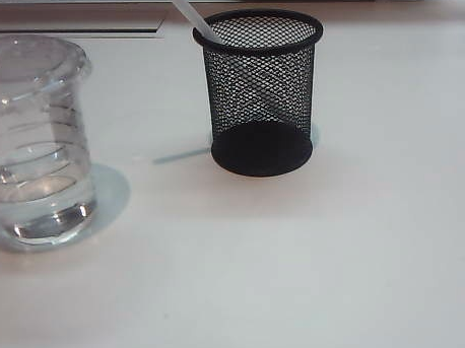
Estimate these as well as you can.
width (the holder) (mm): 78
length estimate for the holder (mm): 128
